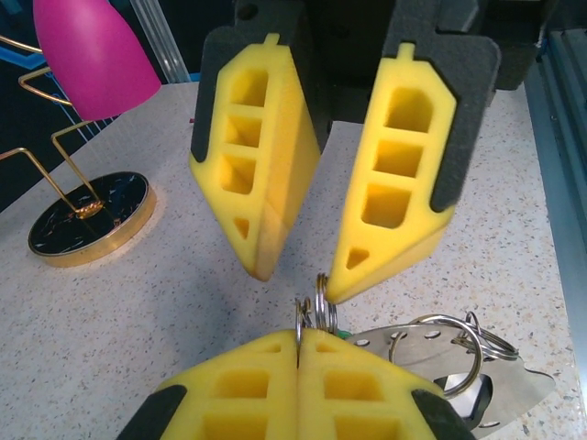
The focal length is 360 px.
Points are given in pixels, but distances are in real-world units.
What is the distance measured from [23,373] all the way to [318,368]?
0.36 metres

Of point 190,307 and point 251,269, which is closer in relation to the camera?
point 251,269

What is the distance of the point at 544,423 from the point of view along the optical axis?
0.657 ft

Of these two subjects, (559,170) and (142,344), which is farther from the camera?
(559,170)

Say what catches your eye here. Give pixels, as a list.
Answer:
- keyring (310, 313)

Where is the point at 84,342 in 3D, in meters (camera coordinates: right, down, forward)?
(-0.189, 0.111, 0.319)

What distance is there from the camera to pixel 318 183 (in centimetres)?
40.5

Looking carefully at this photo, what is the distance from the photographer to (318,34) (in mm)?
112

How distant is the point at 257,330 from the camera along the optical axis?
0.946ft

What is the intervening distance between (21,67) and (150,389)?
56.0 cm

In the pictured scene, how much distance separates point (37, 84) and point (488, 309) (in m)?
0.70

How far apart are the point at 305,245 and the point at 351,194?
0.26 m

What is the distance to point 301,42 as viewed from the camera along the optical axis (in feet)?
0.33

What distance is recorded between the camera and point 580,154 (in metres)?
0.35

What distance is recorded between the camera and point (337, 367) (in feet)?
0.24

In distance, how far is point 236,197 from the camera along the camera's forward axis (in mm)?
98

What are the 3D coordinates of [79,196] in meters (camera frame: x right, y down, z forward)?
(-0.283, -0.030, 0.468)

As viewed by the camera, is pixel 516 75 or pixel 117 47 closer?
pixel 516 75
